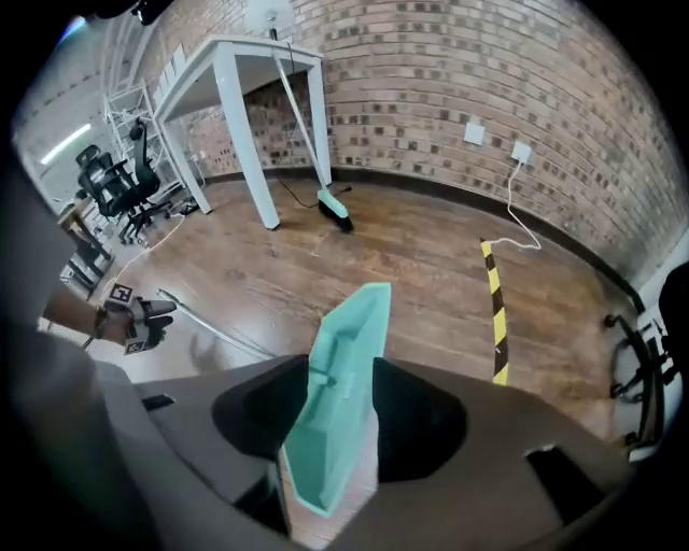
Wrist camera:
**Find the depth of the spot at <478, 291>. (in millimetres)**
~394mm.

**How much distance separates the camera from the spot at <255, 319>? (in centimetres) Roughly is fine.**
~39cm.

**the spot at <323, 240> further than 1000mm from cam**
Nope.

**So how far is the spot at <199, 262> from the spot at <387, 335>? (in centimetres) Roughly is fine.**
~77cm.

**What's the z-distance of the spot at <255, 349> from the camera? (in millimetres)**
~342mm.

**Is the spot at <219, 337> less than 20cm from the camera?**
Nope.

